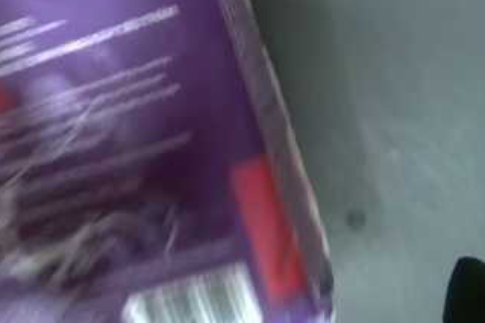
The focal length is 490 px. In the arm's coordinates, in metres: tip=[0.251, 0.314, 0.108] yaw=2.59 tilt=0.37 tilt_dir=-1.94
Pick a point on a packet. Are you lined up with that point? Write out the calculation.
Packet: at (29, 128)
Where the gripper would land: (193, 235)
Offset right in the picture ≈ -0.041 m
Offset up in the picture ≈ 0.026 m
Picture right, in the arm's axes = (cos(yaw), sin(yaw)) = (cos(2.59), sin(2.59)) = (-0.852, 0.524)
Picture up, in the arm's axes = (-sin(yaw), cos(yaw)) = (-0.524, -0.852)
Move = offset right · picture right + offset up · picture up = -0.041 · (-0.852, 0.524) + 0.026 · (-0.524, -0.852) = (0.021, -0.044) m
Target = tip + move = (0.251, 0.314) + (0.021, -0.044) = (0.272, 0.270) m
Length of the move = √(0.021² + (-0.044)²) = 0.049 m
Lined up (within 0.02 m)? 0.049 ≥ 0.02, so no
